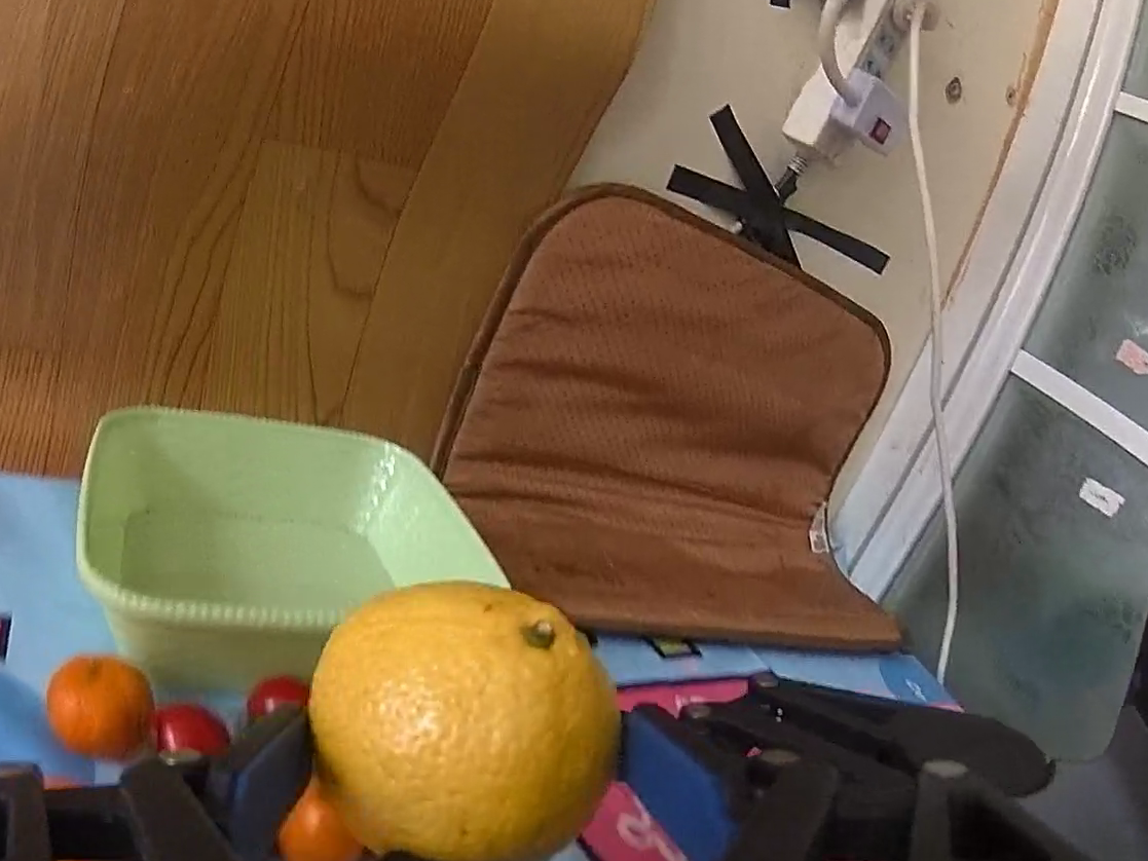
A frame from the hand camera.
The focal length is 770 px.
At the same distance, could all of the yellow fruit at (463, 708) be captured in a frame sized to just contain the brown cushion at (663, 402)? yes
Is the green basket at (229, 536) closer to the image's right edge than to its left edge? no
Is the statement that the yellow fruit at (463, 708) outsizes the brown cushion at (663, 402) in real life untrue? yes
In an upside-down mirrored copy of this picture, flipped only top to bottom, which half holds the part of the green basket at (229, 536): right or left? left
